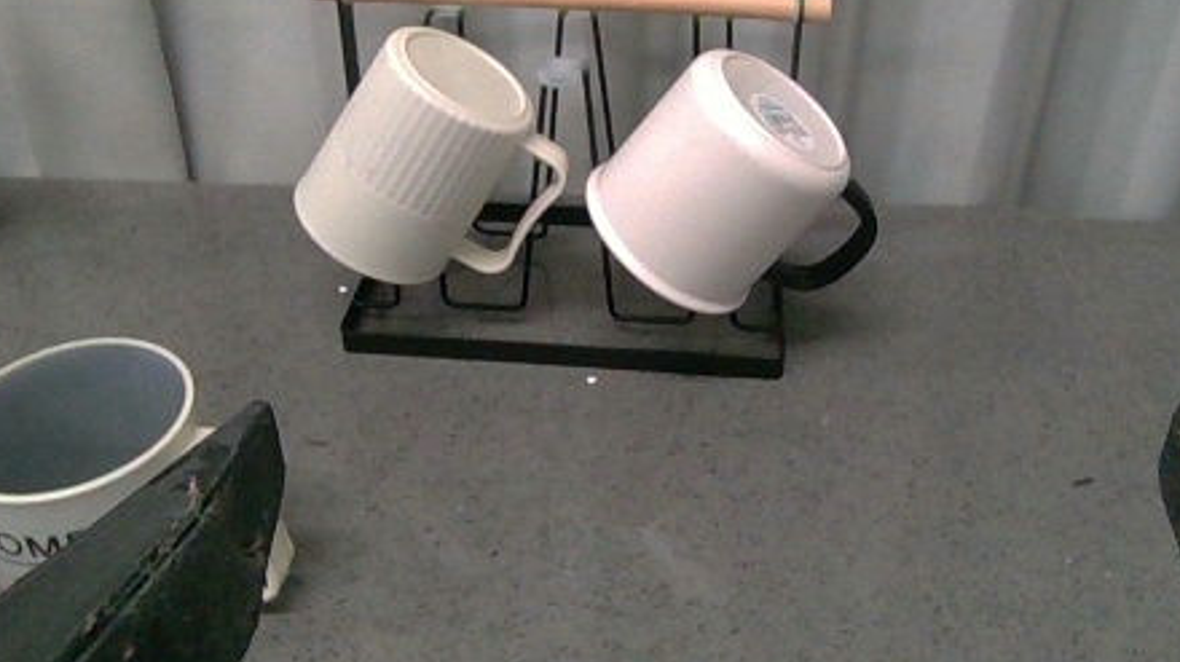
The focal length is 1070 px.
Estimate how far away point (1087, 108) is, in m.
0.695
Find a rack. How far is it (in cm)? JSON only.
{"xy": [465, 317], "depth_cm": 57.1}
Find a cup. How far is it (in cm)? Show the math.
Pixel: (406, 170)
Opposite edges: (371, 277), (504, 67)
Size in the image = √((504 - 371)² + (277 - 67)²) = 249 px
True size ≈ 11.7 cm
Depth = focal length × true size / size in the image = 1070 × 11.7 / 249 = 50.3 cm
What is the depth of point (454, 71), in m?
0.489
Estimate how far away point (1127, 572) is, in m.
0.434
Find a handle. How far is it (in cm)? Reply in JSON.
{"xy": [484, 258], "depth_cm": 53.1}
